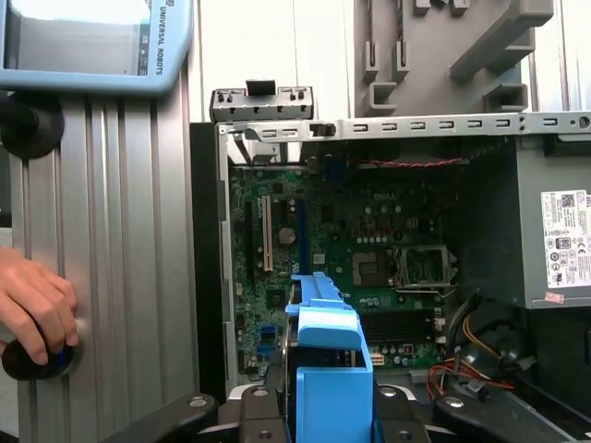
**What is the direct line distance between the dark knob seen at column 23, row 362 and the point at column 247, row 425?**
approx 42.1 cm

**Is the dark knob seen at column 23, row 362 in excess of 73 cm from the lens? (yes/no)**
No

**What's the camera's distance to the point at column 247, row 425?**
Its depth is about 8.9 cm.

